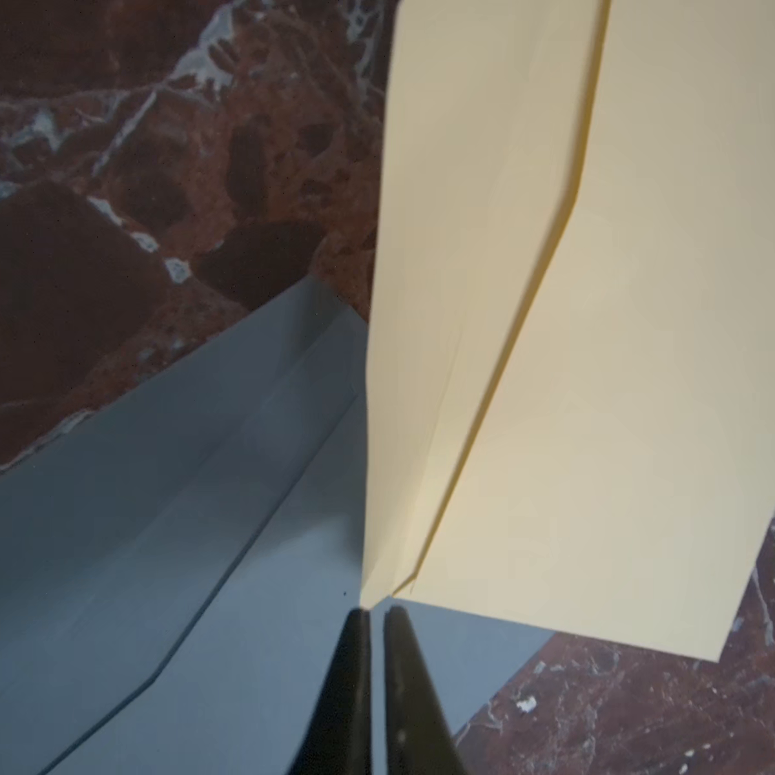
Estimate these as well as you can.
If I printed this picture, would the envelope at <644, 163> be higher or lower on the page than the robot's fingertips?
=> higher
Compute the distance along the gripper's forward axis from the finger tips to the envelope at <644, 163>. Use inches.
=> 2.5 in
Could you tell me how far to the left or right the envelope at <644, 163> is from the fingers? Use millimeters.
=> 68 mm to the right
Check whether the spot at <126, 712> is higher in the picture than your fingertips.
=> no
